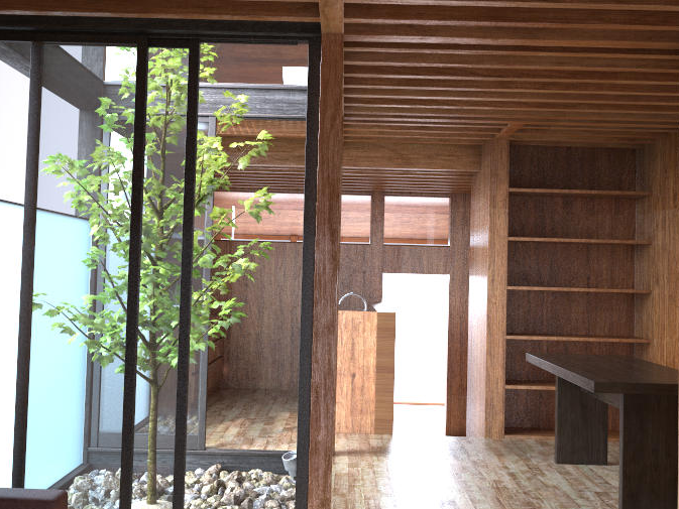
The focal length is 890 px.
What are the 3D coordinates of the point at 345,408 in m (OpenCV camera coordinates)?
(0.05, 1.18, 6.90)

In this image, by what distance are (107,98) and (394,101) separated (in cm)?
214

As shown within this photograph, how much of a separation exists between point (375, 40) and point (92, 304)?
1.76 metres

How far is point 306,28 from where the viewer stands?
4003 mm

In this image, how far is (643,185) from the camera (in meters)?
7.12

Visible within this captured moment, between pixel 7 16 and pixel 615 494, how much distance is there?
410cm

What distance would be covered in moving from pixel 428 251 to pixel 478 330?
2247 mm

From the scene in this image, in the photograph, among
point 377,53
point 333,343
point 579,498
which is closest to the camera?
point 333,343

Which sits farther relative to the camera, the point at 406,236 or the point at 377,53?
the point at 406,236

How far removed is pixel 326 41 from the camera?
4.00 m

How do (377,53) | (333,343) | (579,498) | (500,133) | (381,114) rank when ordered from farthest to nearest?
(500,133)
(381,114)
(579,498)
(377,53)
(333,343)

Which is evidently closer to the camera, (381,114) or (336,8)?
(336,8)

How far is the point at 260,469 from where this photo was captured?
6.04 metres

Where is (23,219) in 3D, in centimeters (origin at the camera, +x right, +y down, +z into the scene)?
(-142, -16, 402)

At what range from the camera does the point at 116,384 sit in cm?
401

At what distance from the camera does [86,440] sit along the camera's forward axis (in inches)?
157

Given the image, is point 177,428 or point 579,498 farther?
point 579,498

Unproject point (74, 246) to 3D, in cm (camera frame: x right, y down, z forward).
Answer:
(-119, -4, 402)

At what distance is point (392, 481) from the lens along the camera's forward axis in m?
5.33

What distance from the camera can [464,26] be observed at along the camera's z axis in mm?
4000

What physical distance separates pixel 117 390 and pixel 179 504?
58 centimetres

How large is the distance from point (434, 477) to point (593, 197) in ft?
9.51

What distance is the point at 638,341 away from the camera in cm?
687
